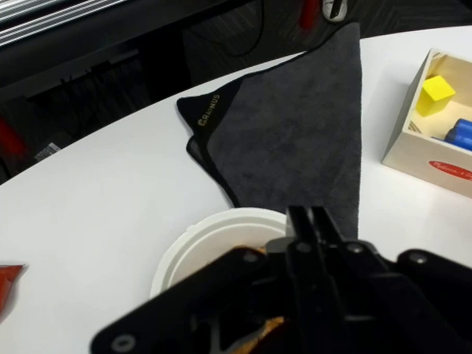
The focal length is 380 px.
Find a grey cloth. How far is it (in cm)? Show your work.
Position in the image: (275, 123)
Opposite edges: (192, 129), (360, 130)
Span in pixels = √((360 - 192)² + (130 - 129)²) = 168 px
Physical span ≈ 19.0 cm
Distance from the camera = focal length × physical span / span in pixels = 380 × 19.0 / 168 = 43.0 cm
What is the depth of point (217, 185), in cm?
41.2
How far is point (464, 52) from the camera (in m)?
0.51
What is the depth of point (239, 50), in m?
1.55
